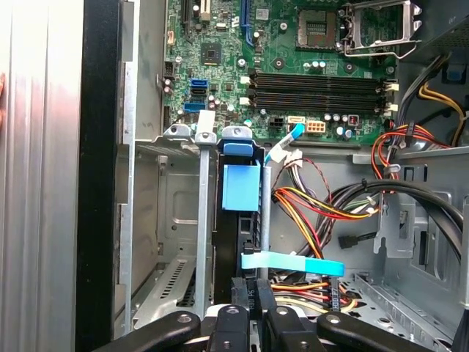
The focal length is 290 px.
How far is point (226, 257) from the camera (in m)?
0.174
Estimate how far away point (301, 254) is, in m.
0.263
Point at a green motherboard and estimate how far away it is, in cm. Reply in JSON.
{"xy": [225, 42], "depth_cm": 30.9}
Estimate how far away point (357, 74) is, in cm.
31.0
